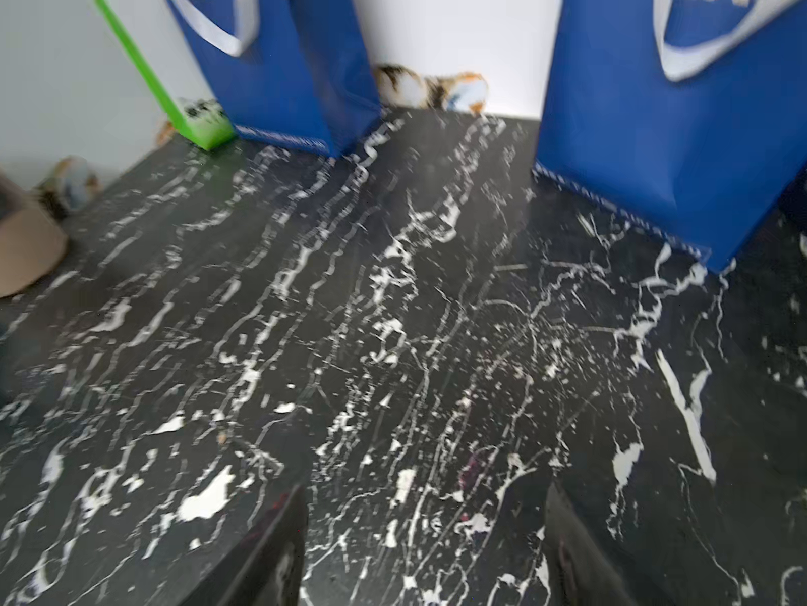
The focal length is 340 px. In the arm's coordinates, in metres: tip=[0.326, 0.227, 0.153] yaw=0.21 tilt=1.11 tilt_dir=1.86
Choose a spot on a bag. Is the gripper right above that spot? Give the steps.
Bag: pixel (699, 97)
Where the gripper would land: (466, 541)
Error right in the picture ≈ 0.174 m
Error up in the picture ≈ 0.220 m
Picture right, in the arm's axes = (cos(yaw), sin(yaw)) = (cos(0.21), sin(0.21)) = (0.978, 0.208)
Picture up, in the arm's axes = (-sin(yaw), cos(yaw)) = (-0.208, 0.978)
Move = error right · picture right + error up · picture up = 0.174 · (0.978, 0.208) + 0.220 · (-0.208, 0.978) = (0.124, 0.251) m
Goal = tip + move = (0.326, 0.227) + (0.124, 0.251) = (0.450, 0.478) m
Length of the move = √(0.124² + 0.251²) = 0.280 m
Lined up (within 0.02 m)? 0.280 ≥ 0.02, so no
